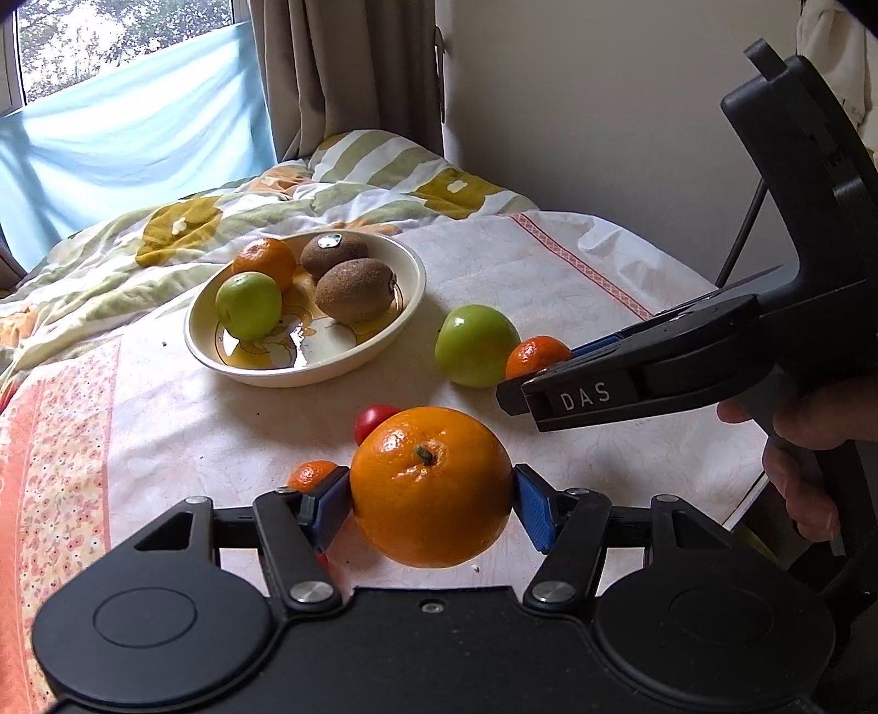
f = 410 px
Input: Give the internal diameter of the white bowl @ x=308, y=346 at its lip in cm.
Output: 18.4
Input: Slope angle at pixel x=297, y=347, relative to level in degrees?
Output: 1
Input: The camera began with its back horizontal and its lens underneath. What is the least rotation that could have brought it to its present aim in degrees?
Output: 46
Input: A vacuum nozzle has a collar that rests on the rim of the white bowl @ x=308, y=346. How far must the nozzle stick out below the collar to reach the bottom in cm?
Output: 3.1
